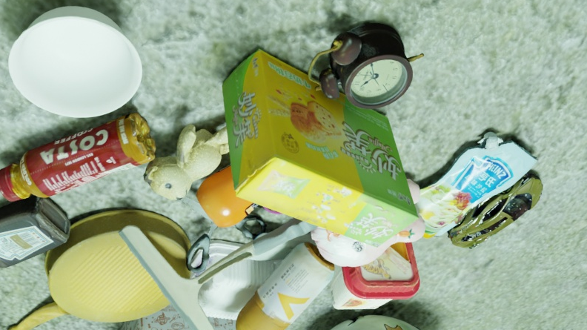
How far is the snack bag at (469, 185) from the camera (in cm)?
94.3
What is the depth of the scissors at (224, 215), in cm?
89.7
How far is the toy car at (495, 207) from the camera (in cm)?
99.8
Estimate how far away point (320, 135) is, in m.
0.710
